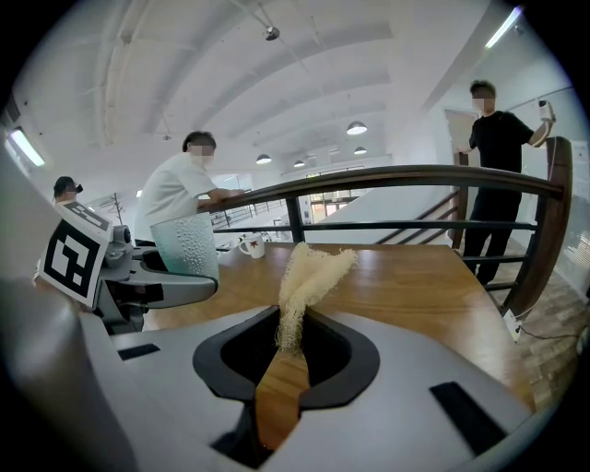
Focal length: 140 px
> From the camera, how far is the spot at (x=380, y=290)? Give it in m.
0.285 m.
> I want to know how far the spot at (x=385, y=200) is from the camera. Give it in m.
1.537 m.
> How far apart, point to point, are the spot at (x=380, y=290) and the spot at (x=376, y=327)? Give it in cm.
28.6 cm.
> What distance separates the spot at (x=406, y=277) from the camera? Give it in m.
0.298 m.
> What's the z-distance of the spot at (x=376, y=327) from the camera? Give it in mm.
63 mm.
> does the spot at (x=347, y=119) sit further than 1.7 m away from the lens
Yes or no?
Yes.
